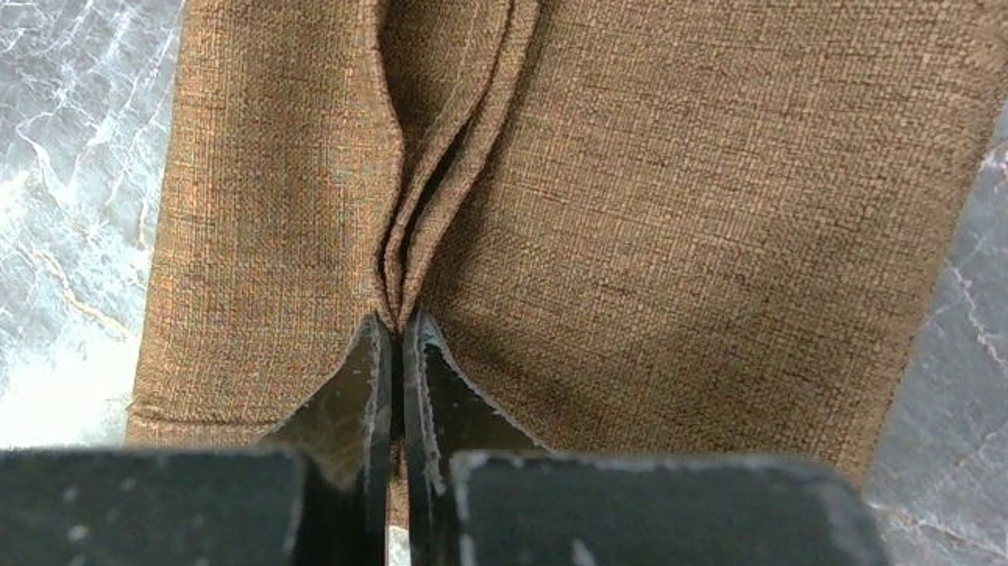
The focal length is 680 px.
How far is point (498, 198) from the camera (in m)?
0.139
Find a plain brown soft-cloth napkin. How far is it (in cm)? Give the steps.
Position in the image: (584, 109)
Endpoints: (171, 137), (971, 178)
Apparent span = sqrt((971 - 171)^2 + (178 - 137)^2) = 801 px
Actual span ≈ 15.0 cm
Distance from the camera = focal length * actual span / apparent span = 680 * 15.0 / 801 = 12.7 cm
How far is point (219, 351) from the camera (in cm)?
15.2
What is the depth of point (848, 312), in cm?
11.6
